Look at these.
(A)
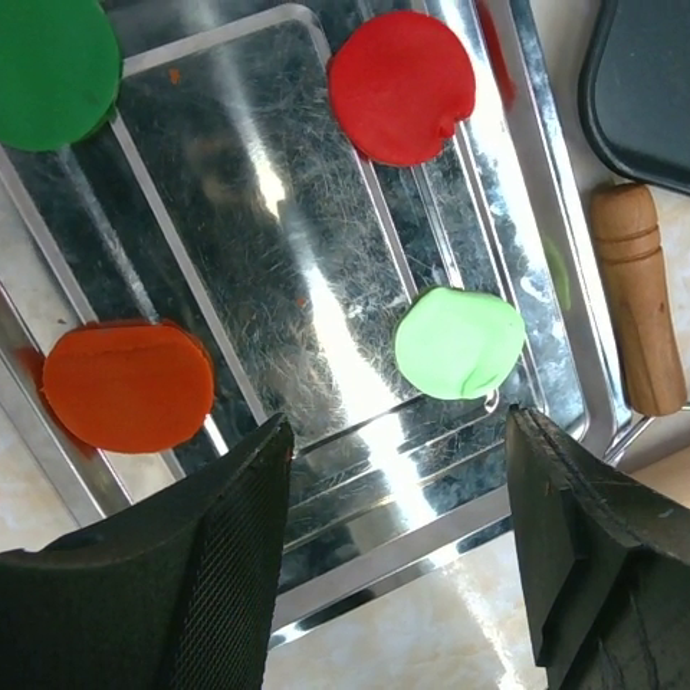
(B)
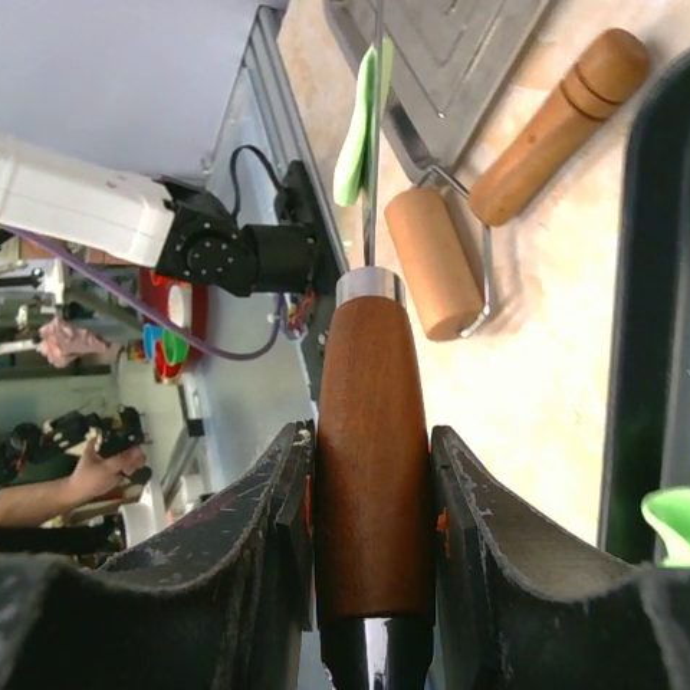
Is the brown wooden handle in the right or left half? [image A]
right

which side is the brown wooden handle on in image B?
right

